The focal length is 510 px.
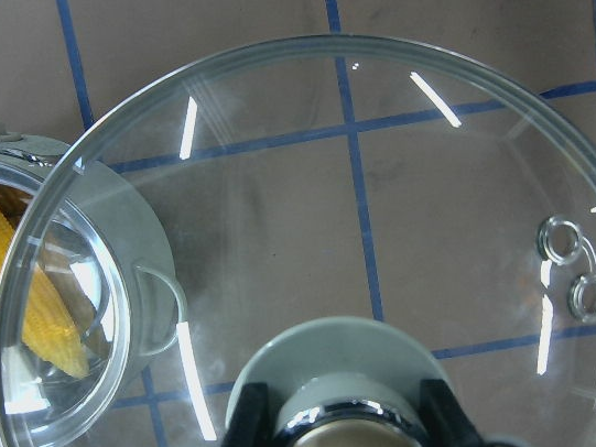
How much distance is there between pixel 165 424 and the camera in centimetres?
43.8

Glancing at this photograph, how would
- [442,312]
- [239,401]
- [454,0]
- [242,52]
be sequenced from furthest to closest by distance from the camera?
[442,312], [454,0], [242,52], [239,401]

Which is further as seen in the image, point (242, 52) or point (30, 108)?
point (30, 108)

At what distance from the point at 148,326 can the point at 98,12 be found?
0.29 metres

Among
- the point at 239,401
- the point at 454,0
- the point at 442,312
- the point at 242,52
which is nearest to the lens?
the point at 239,401

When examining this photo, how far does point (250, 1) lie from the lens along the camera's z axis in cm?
45.7

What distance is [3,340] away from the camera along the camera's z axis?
0.606 feet

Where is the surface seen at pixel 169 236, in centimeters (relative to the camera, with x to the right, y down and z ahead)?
(-10.7, 1.0, 42.4)

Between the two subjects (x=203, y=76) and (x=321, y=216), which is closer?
(x=203, y=76)

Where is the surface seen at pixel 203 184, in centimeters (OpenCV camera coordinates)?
(-8.3, -3.4, 44.9)

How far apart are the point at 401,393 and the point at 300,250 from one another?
1.127 feet

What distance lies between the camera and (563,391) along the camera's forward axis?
0.50m

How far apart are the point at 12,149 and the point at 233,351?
249mm

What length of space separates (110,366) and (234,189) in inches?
7.16

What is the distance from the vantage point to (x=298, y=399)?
144 millimetres

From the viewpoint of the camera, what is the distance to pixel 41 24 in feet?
1.53

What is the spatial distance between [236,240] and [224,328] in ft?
0.27

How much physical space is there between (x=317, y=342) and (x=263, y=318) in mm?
354

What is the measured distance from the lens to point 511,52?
0.46 metres

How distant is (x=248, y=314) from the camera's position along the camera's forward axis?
491mm

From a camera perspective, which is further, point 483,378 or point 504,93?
point 483,378

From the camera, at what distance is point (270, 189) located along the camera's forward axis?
477 millimetres

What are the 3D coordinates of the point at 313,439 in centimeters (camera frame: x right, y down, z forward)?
(0.4, 5.4, 12.8)
